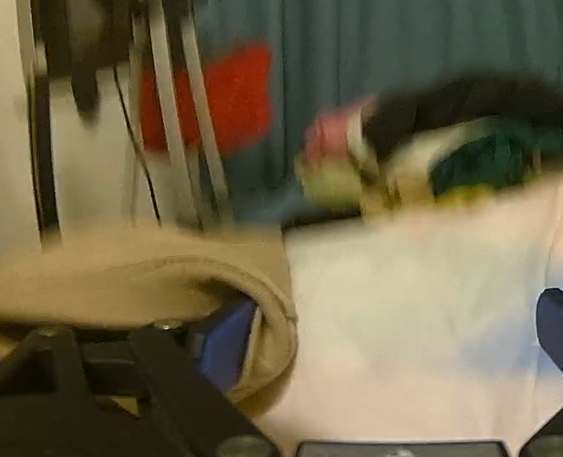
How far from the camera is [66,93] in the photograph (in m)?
1.525

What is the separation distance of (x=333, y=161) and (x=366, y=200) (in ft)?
0.478

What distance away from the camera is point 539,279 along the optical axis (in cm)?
31.5

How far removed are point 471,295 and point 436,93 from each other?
79.4cm

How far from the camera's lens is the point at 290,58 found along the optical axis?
4.550 ft

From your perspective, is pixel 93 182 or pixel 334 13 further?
pixel 93 182

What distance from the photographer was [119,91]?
1420 millimetres

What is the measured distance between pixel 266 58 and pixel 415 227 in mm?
708

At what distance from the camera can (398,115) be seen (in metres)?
1.039

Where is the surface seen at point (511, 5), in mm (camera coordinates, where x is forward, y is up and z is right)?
(1284, 623, 622)

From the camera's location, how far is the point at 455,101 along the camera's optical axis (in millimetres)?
1013

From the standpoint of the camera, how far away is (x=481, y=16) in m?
1.312

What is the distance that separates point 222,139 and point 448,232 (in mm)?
773

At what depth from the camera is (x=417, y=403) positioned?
0.810 feet

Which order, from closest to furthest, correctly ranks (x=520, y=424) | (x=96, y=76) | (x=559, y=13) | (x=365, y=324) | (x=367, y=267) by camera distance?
(x=520, y=424)
(x=365, y=324)
(x=367, y=267)
(x=559, y=13)
(x=96, y=76)

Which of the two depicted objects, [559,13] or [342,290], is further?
[559,13]

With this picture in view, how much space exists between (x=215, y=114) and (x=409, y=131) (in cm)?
40.9

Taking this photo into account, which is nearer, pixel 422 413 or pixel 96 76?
pixel 422 413

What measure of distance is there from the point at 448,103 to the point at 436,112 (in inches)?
1.28

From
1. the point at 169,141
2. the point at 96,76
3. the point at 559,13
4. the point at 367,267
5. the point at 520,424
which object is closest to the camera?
the point at 520,424

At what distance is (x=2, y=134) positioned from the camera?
5.143 ft

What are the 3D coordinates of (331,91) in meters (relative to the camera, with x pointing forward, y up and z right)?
(1.393, 0.366, 0.129)

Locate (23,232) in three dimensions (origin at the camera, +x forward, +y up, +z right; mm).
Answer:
(1661, -35, -888)
